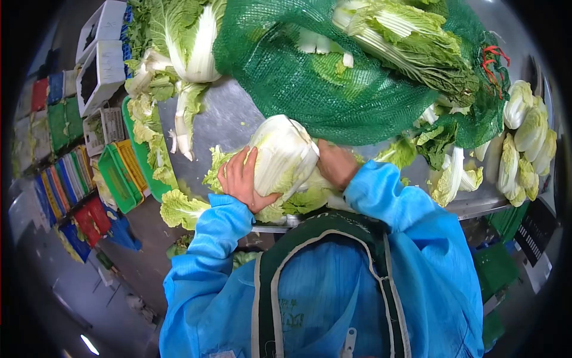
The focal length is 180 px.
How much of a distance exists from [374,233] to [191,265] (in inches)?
13.29

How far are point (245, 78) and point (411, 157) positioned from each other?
14.90 inches

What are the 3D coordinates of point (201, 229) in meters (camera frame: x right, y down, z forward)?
(-0.179, 0.101, 0.339)

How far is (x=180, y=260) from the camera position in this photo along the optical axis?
28.2cm

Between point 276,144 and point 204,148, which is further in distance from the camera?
point 204,148

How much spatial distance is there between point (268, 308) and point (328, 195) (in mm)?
298

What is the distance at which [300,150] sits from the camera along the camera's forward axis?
33.4 cm

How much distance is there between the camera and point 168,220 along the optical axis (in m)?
0.46

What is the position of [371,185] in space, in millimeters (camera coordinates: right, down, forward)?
(141, 9, 289)

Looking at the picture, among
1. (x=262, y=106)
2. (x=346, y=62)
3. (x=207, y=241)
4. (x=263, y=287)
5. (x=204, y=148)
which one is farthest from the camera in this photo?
(x=204, y=148)

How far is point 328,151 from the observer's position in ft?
1.13

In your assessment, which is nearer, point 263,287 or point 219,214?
point 263,287

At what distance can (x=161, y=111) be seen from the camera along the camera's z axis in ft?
1.27

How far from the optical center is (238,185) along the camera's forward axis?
0.36 meters

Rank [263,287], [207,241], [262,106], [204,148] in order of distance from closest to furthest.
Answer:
[263,287] → [207,241] → [262,106] → [204,148]

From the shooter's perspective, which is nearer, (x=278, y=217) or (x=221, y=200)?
(x=221, y=200)

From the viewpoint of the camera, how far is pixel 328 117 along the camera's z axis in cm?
32.8

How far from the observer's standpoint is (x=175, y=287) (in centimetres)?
23.1

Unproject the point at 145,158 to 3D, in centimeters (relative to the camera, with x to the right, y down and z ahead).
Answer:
(-69.5, -10.5, 69.0)

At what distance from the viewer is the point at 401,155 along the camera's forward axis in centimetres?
35.8

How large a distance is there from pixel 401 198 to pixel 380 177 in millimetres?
55

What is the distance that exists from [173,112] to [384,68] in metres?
0.50

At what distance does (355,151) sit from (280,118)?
0.617ft
